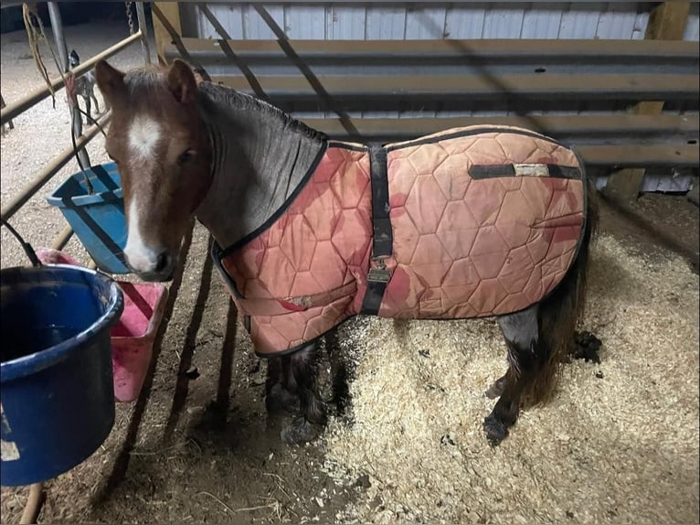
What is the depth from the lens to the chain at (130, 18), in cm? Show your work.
Edges: (128, 1), (131, 34)
Physical size across the line of sight ~ 15.3 cm
Size in the image = sqrt((131 - 128)**2 + (34 - 1)**2) = 33 px
Focal length ~ 470 px
Depth = focal length * physical size / size in the image = 470 * 15.3 / 33 = 217.9 cm
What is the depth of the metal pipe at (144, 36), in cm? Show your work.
Edges: (138, 1), (148, 65)
Physical size across the line of sight ~ 32.6 cm
Size in the image = sqrt((148 - 138)**2 + (65 - 1)**2) = 65 px
Depth = focal length * physical size / size in the image = 470 * 32.6 / 65 = 235.7 cm
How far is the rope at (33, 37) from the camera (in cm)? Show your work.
Edges: (24, 2), (55, 108)
Physical size across the line of sight ~ 29.5 cm
Size in the image = sqrt((55 - 24)**2 + (108 - 2)**2) = 110 px
Depth = focal length * physical size / size in the image = 470 * 29.5 / 110 = 126.0 cm
